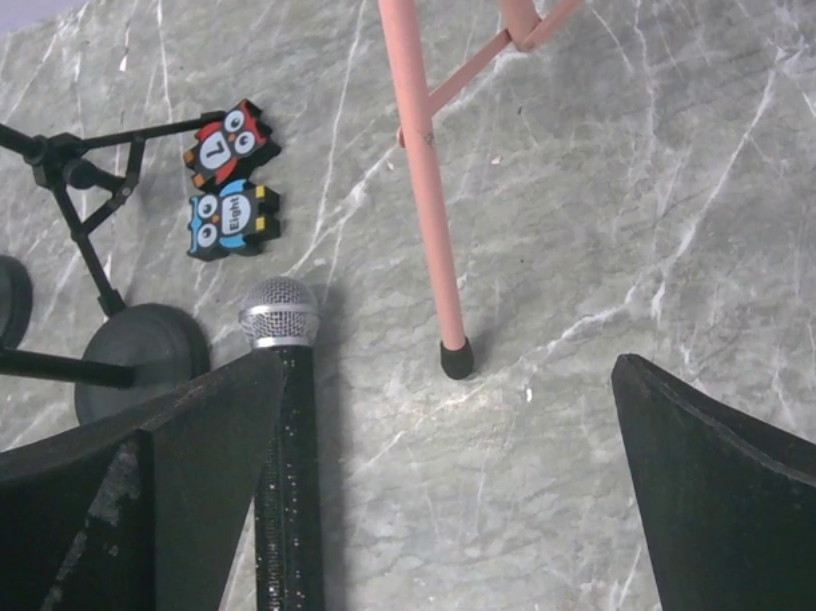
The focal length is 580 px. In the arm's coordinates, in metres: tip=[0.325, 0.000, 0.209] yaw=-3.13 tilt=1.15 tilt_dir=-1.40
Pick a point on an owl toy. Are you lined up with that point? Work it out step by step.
Owl toy: pixel (233, 150)
Where the gripper would land if lowered straight down: (573, 402)
Offset right in the picture ~ -0.244 m
Offset up in the picture ~ 0.189 m
Picture right, in the arm's axes = (cos(yaw), sin(yaw)) = (cos(-3.13), sin(-3.13)) = (-1.000, -0.012)
Picture up, in the arm's axes = (-sin(yaw), cos(yaw)) = (0.012, -1.000)
Move = offset right * picture right + offset up * picture up = -0.244 * (-1.000, -0.012) + 0.189 * (0.012, -1.000) = (0.246, -0.186) m
New position = tip + move = (0.325, 0.000) + (0.246, -0.186) = (0.571, -0.186) m
Distance to move = sqrt(0.246**2 + (-0.186)**2) = 0.308 m
Lined up (within 0.02 m)? 0.308 >= 0.02, so no
